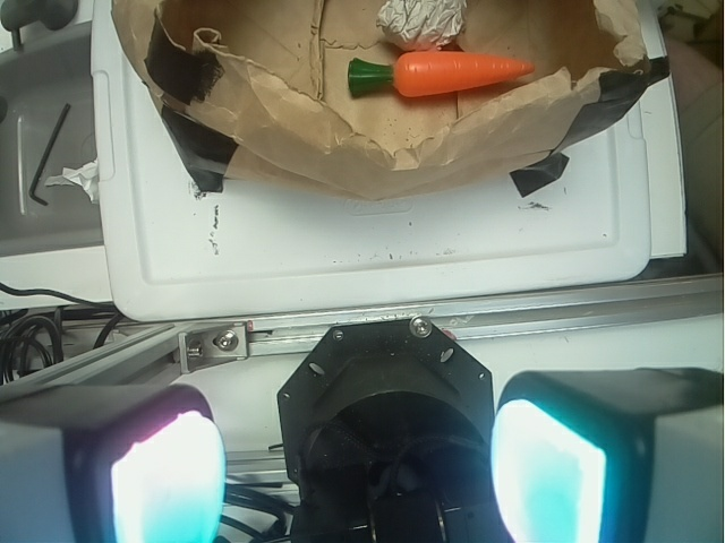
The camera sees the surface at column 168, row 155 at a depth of 26.1cm.
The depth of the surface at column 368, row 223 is 25.8cm.
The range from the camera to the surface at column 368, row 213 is 25.8cm.
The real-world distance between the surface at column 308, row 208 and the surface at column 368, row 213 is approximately 4.2cm.
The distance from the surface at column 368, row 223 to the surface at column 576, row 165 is 15.4cm.
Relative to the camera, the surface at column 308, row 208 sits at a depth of 25.9cm.
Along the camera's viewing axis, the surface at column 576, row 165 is 25.7cm out.
